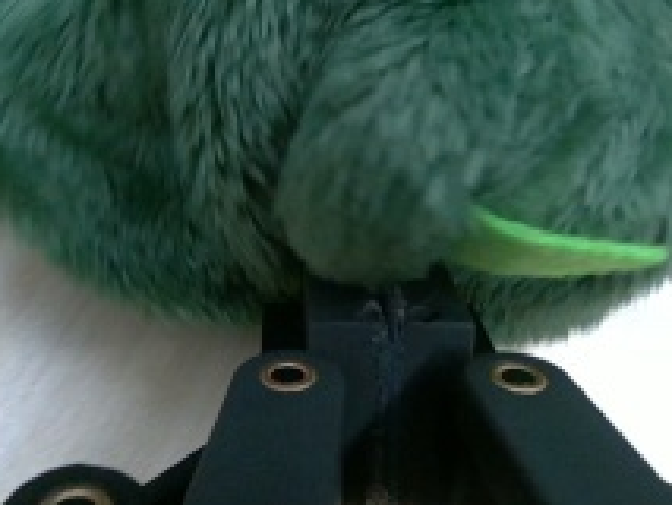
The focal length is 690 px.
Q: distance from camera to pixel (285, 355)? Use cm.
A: 7.3
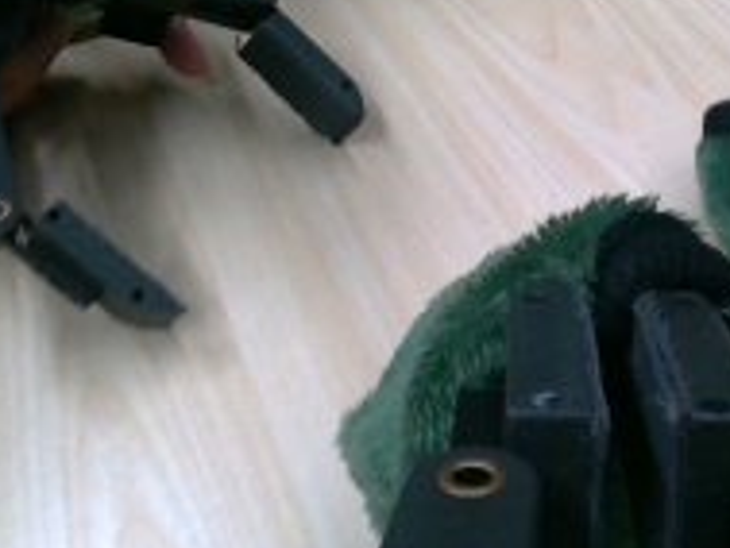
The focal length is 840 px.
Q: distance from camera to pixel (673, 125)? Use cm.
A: 25.6
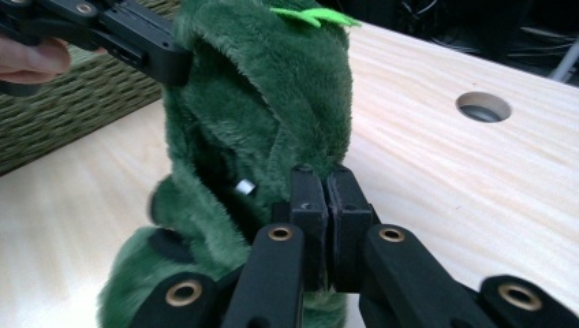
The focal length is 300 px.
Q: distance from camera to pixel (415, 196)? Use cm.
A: 23.8
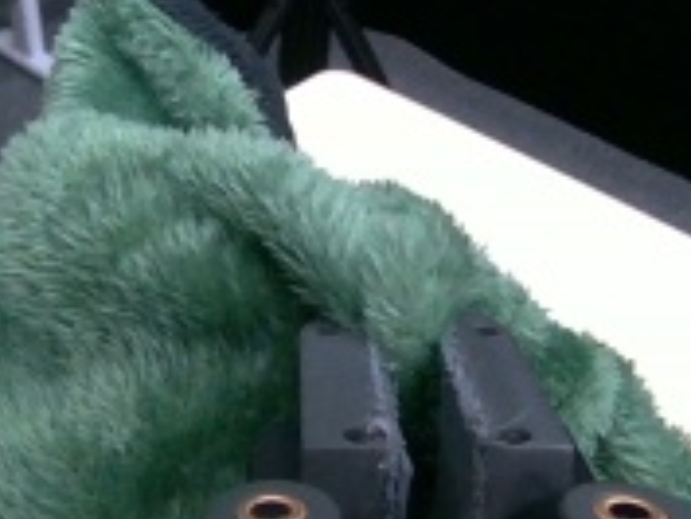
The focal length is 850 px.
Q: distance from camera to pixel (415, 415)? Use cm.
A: 9.6
